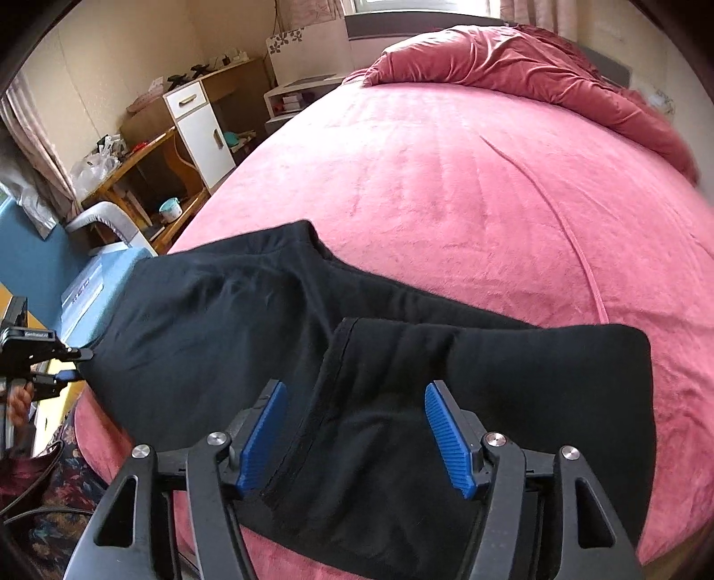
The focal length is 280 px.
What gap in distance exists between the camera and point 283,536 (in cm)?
12.7

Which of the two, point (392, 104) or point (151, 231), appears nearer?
point (392, 104)

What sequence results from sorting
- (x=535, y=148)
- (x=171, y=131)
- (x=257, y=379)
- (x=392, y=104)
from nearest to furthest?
(x=257, y=379), (x=535, y=148), (x=392, y=104), (x=171, y=131)

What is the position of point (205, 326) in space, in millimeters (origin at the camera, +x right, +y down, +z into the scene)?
(-134, 14, 225)

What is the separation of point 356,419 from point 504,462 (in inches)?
4.29

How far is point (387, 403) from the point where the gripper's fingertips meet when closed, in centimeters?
4.3

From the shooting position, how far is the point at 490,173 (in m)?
0.27

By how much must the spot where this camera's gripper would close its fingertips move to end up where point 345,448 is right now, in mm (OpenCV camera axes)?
(-6, 46, 22)

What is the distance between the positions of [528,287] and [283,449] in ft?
0.69

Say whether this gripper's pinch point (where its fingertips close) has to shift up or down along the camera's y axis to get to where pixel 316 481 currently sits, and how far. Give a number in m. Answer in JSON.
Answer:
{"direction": "down", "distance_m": 0.066}

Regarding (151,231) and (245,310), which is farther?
(151,231)

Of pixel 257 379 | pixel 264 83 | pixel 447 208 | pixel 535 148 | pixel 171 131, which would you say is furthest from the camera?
pixel 264 83

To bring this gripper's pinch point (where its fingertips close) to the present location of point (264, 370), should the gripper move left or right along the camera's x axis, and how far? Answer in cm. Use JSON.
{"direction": "left", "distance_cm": 6.6}

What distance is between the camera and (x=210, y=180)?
1251 millimetres

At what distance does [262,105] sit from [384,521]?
2166 mm

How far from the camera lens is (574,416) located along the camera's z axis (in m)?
0.12

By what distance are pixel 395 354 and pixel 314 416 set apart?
0.06m

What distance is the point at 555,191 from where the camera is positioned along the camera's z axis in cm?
24.2

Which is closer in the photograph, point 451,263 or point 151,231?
point 451,263

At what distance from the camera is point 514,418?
13.7cm

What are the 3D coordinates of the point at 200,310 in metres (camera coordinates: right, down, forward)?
(-0.148, -0.001, 0.238)

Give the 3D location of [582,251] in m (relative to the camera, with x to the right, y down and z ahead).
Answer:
(0.215, -0.056, 0.187)

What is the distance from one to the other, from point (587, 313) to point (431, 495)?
0.17 m

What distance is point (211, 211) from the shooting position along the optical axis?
1.133ft

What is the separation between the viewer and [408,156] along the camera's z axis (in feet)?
1.04

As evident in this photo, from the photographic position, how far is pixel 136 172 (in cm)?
93.0

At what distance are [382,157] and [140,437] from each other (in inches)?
16.55
